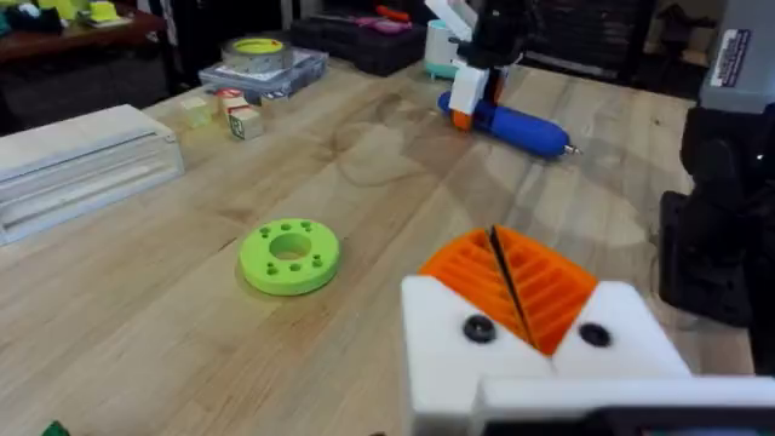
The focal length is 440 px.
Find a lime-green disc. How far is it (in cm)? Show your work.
Location: (288, 252)
Edges: (240, 257), (338, 257)
Apparent size = 338 - 240 = 98 px
Actual size ≈ 8.5 cm
Distance from the camera = focal length * actual size / apparent size = 440 * 8.5 / 98 = 38.2 cm
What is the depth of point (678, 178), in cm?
57.7
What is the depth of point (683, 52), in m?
1.869
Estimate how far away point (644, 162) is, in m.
0.605
